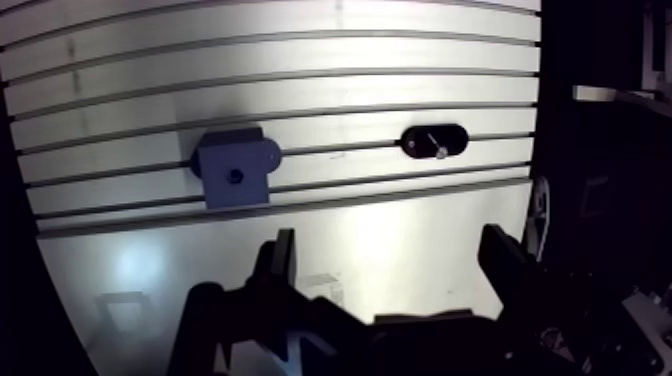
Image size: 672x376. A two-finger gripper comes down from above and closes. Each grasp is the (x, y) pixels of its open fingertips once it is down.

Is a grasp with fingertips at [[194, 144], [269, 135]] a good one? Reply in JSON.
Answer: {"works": true}

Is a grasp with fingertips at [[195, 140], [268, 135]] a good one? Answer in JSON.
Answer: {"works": true}

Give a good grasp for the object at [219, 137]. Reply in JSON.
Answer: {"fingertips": [[198, 172], [272, 162]]}

